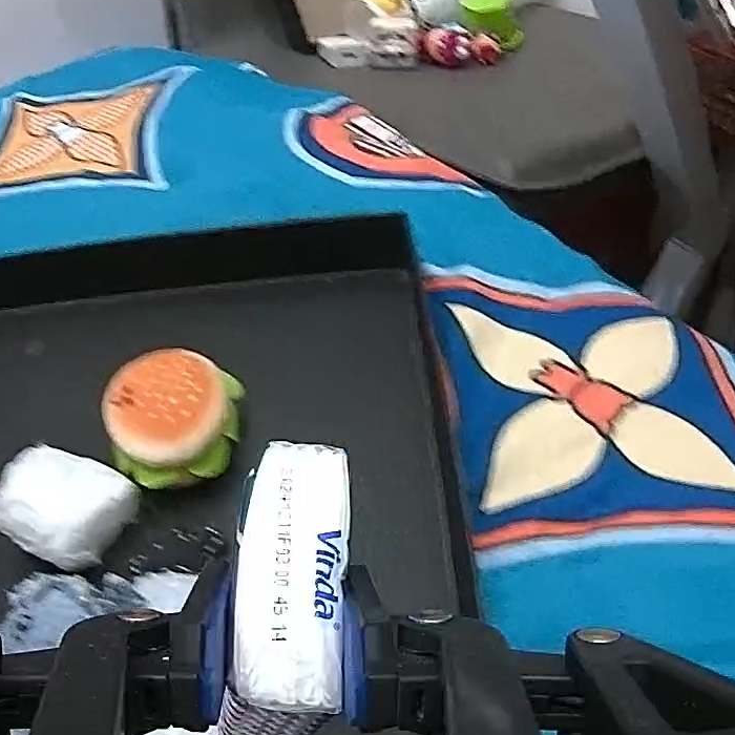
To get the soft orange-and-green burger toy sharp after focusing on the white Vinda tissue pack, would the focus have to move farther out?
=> Yes
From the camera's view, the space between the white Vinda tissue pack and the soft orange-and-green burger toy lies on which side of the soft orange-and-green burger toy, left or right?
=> Right
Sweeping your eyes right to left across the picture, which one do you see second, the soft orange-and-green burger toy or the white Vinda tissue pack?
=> The soft orange-and-green burger toy
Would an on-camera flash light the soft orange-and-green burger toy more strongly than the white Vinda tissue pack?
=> No
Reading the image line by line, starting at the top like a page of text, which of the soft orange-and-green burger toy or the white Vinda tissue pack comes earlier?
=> The soft orange-and-green burger toy
